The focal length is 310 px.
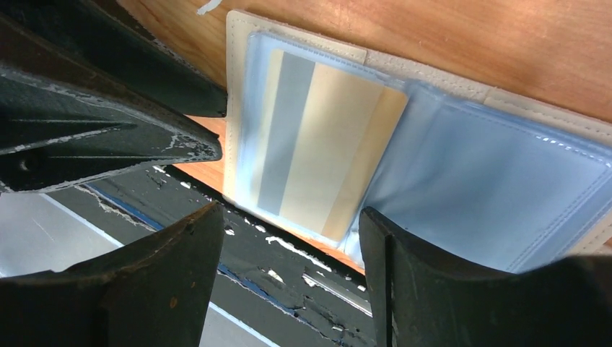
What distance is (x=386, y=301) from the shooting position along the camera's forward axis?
100 mm

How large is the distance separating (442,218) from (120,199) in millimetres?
236

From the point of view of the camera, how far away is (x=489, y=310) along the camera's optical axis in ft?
0.164

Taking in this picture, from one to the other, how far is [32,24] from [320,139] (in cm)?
11.7

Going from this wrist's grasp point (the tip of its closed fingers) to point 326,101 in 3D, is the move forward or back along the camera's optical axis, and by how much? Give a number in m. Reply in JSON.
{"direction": "back", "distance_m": 0.020}

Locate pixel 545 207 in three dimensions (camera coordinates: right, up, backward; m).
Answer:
(0.092, -0.014, -0.116)

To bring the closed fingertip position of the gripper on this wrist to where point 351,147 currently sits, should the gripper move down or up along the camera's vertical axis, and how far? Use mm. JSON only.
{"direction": "up", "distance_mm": 28}

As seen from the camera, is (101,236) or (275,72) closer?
(275,72)

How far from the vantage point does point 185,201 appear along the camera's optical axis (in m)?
0.214

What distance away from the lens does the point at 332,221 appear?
6.39 inches

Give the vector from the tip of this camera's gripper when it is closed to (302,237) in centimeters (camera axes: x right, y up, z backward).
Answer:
(0.5, -2.1, -3.3)

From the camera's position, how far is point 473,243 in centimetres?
13.6

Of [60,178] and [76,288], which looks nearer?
[76,288]

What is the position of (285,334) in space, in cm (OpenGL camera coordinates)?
(-1.4, -12.8, -24.3)

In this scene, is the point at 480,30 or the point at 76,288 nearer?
the point at 76,288

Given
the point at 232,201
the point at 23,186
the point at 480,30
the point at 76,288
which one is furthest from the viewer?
the point at 232,201

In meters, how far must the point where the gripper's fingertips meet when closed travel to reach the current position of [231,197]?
0.056

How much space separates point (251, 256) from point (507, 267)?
0.490ft

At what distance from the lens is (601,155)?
0.330ft

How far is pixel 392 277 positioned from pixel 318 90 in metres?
0.077

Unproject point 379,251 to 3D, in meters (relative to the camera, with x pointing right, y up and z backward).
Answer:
(0.027, -0.027, -0.106)

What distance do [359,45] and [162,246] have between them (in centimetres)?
9.7

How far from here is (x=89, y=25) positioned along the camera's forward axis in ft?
0.373

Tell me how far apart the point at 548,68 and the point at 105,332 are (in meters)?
0.137

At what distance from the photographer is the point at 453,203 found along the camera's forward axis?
0.426 feet

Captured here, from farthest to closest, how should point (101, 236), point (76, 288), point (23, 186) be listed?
1. point (101, 236)
2. point (23, 186)
3. point (76, 288)

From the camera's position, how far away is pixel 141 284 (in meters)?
0.074
